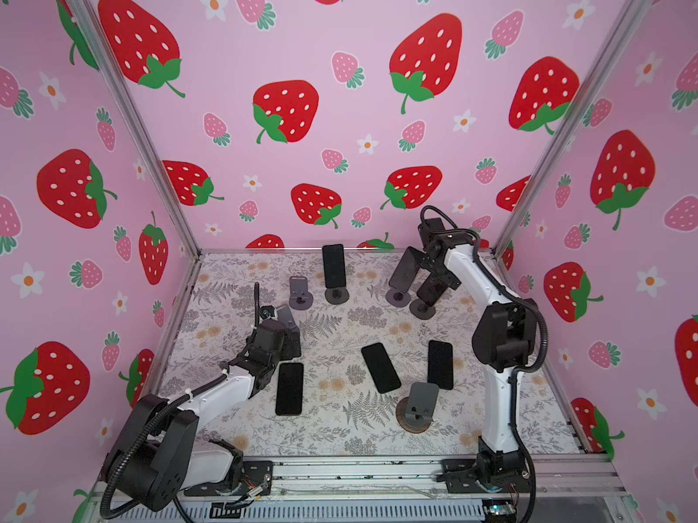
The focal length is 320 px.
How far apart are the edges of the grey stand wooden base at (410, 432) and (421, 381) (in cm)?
15.6
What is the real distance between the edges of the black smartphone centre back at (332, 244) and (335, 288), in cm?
14.5
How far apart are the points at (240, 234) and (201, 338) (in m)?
0.428
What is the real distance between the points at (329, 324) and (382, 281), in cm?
26.6
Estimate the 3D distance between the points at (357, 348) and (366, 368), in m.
0.068
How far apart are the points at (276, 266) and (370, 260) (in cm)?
35.5
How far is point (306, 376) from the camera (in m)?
0.917
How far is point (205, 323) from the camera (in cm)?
103.0
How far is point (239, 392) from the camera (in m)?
0.587
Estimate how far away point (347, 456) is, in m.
0.782
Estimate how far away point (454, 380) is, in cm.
90.9
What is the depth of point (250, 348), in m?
0.705
